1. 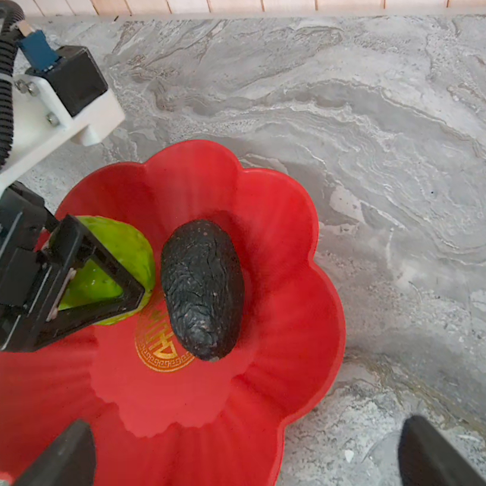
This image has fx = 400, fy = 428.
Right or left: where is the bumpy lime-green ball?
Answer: left
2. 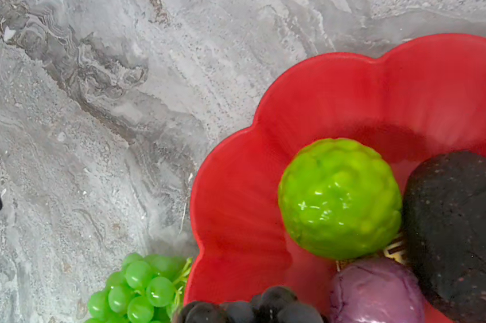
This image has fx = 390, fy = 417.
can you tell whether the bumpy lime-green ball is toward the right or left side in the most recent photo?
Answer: right
